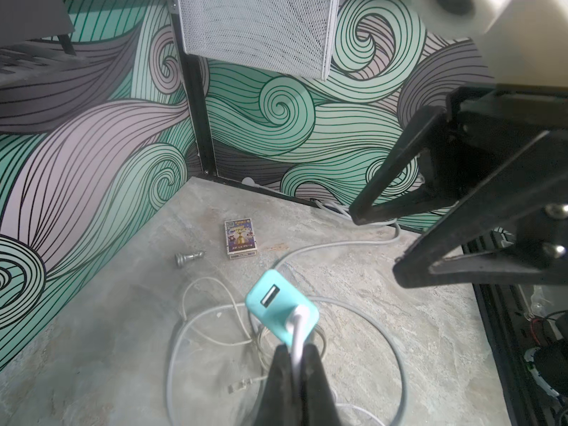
**So how far away from us is the teal charger block at (282, 313) in this picture in mm? Use a full sentence.**
Relative to the camera, the teal charger block at (282, 313) sits at a depth of 129 mm.

**Between the card deck at (240, 239) and the spot at (183, 191), what's the distance in mm? Use a full sentence.**
The real-world distance between the card deck at (240, 239) and the spot at (183, 191) is approximately 234 mm.

**Guess how far the spot at (180, 323) is from the lens. Measure in mm. Use a full sentence.**
The range from the camera to the spot at (180, 323) is 398 mm.

